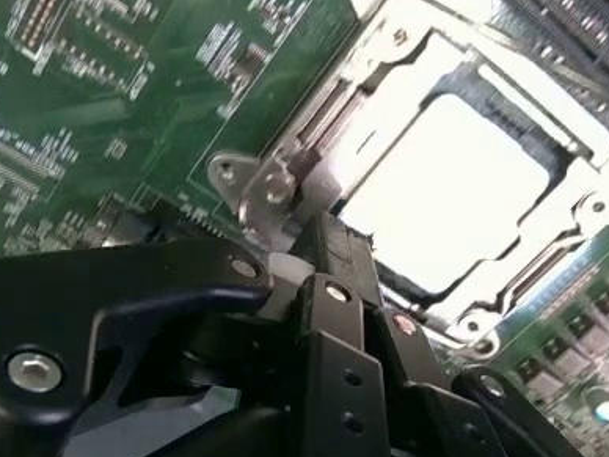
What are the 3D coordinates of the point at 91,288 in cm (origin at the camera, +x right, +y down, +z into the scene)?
(-3.0, 0.9, 8.7)

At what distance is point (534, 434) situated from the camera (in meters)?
0.106

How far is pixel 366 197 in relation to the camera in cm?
16.0

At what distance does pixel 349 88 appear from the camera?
14.9 centimetres

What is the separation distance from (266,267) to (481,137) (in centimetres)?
6.9

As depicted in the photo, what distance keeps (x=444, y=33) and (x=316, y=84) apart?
0.103ft

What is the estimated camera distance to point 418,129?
0.501 ft

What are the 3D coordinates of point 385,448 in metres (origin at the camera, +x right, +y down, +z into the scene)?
(0.011, 0.029, 0.079)

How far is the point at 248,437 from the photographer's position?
79mm

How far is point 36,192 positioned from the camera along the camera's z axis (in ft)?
0.538

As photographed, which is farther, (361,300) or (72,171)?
(72,171)

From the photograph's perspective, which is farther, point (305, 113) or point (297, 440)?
point (305, 113)

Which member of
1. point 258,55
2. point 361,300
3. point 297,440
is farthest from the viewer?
point 258,55

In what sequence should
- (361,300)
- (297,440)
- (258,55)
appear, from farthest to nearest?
(258,55) → (361,300) → (297,440)

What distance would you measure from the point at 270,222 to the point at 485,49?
2.63 inches

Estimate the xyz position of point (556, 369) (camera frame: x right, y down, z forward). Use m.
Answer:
(0.078, 0.044, 0.192)

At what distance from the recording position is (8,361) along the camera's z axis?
0.069 m

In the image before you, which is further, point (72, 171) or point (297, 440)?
point (72, 171)

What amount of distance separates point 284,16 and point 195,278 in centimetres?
7.5

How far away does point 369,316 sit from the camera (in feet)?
0.414

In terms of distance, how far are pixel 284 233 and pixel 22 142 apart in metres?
0.071

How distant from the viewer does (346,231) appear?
155 mm
